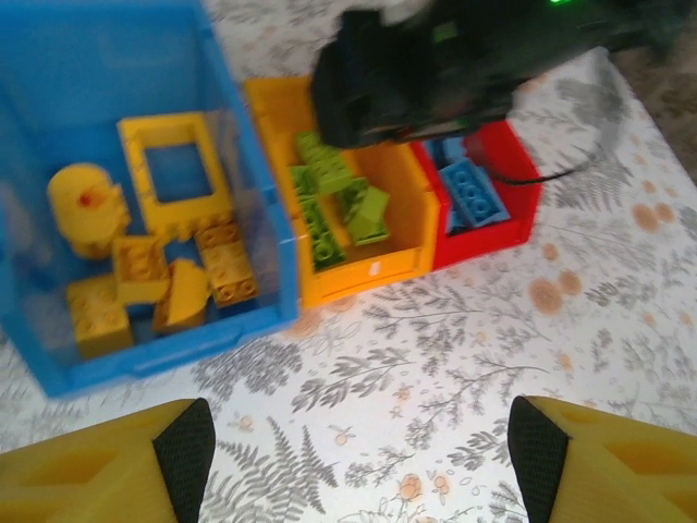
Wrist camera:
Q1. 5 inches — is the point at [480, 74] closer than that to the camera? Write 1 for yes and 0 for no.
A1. 0

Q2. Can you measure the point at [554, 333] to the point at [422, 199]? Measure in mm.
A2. My estimate is 208 millimetres.

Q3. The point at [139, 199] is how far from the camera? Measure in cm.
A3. Roughly 31.5 centimetres from the viewpoint.

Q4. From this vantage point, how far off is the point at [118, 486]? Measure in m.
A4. About 0.059 metres from the camera.

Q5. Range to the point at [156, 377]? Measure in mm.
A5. Somewhere near 304 millimetres.

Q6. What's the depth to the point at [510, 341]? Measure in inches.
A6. Close to 15.9 inches.

